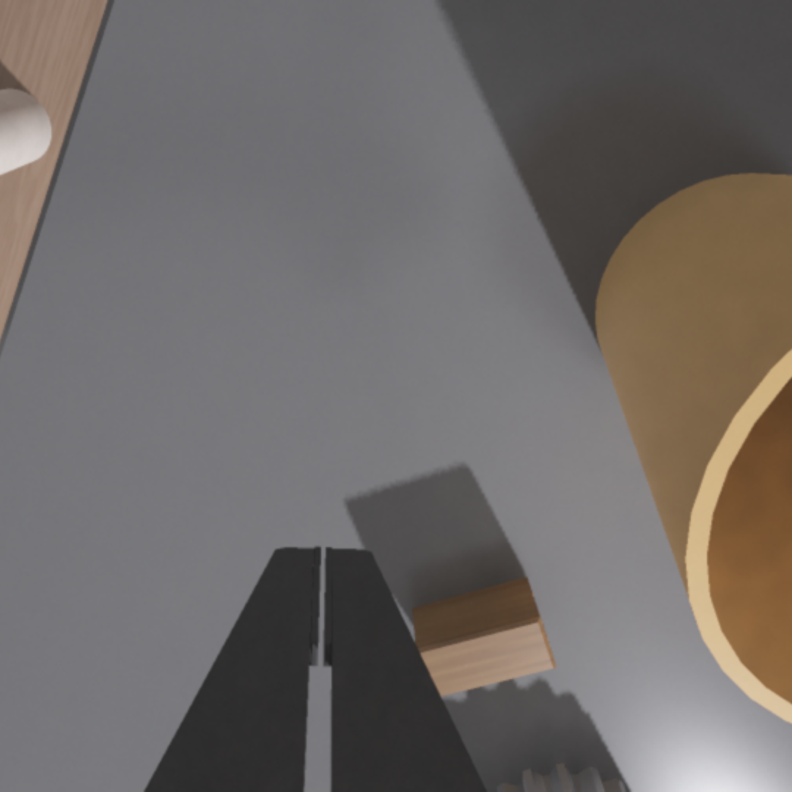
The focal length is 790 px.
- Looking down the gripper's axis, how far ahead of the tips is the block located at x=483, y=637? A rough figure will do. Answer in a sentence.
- It's 0.07 metres.
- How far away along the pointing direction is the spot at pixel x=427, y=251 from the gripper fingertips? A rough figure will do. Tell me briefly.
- Roughly 0.08 metres ahead of the tips.
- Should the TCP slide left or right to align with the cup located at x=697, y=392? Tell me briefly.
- Right, that's it.
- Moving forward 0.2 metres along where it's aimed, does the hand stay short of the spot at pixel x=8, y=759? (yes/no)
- no
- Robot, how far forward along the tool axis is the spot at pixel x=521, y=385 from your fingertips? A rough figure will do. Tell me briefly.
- Still 0.08 metres.
